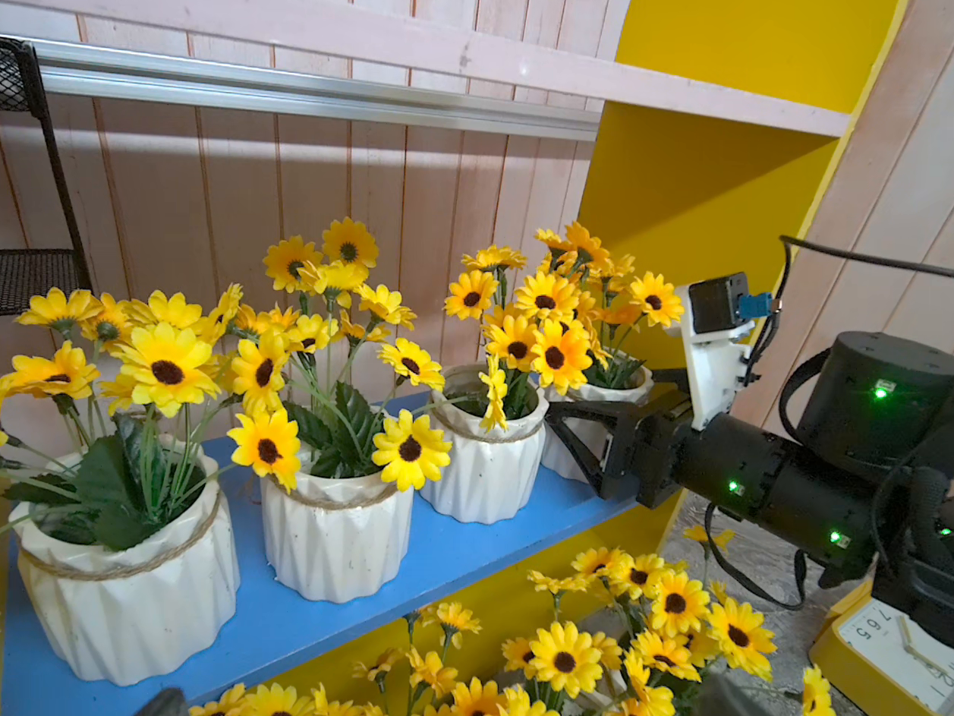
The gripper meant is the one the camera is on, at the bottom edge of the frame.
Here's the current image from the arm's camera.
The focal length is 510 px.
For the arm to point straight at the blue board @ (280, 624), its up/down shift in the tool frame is 13.8 cm down.
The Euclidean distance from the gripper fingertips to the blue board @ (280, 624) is 21.6 cm.
